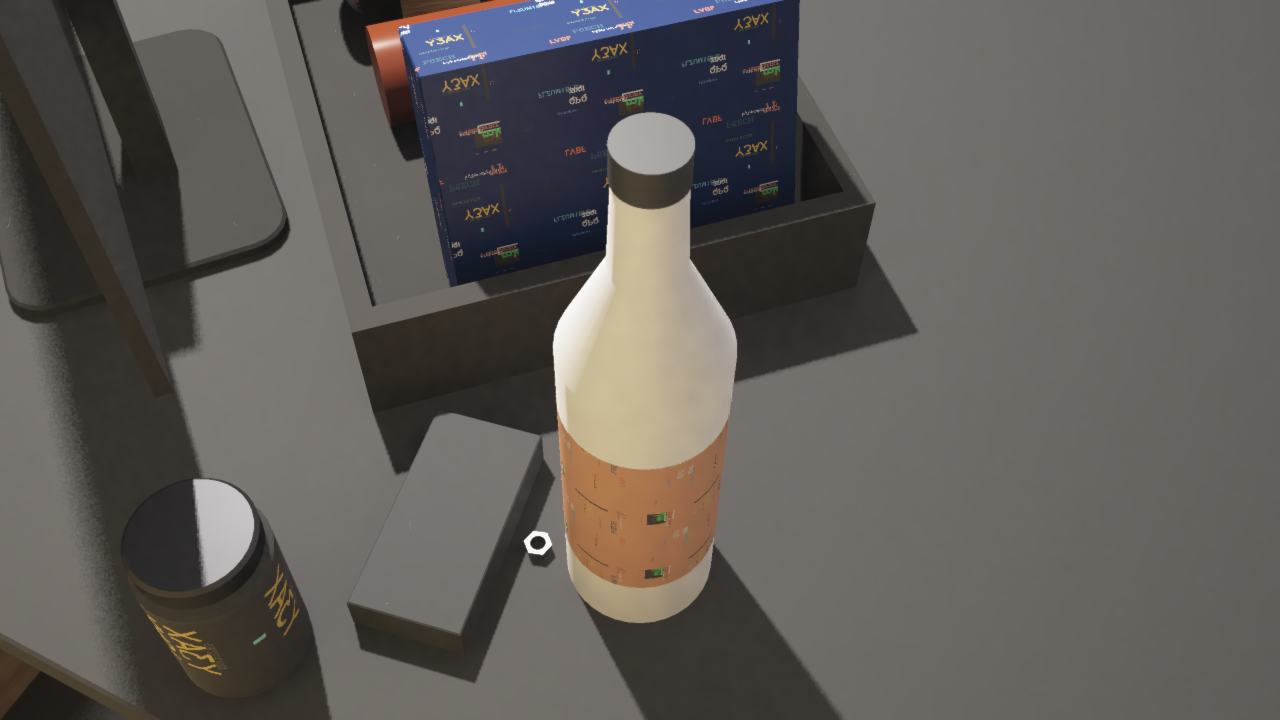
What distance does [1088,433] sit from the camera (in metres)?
0.736

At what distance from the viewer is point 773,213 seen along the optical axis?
0.731m

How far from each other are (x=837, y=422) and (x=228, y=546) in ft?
1.124

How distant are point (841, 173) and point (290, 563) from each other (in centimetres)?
37.5

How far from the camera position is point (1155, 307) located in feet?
2.595

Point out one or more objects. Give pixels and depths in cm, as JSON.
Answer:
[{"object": "bottle", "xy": [644, 390], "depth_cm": 50.6}, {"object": "nut", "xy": [538, 538], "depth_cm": 68.7}]

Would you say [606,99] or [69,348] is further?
[69,348]

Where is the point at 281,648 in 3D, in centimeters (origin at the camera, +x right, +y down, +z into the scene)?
(-17.0, 13.7, 61.8)

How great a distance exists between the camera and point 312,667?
0.647m

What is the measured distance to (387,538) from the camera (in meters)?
0.663

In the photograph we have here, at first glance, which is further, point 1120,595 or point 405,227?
point 405,227

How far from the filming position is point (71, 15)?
0.722 meters

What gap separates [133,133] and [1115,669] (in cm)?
64.1

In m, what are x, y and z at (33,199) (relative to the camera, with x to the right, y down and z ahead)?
(-0.381, -0.101, 0.817)

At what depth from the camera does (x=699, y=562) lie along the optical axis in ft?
2.097

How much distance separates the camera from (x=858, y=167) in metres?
0.858

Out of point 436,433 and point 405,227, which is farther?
point 405,227

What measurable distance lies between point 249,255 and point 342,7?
239mm
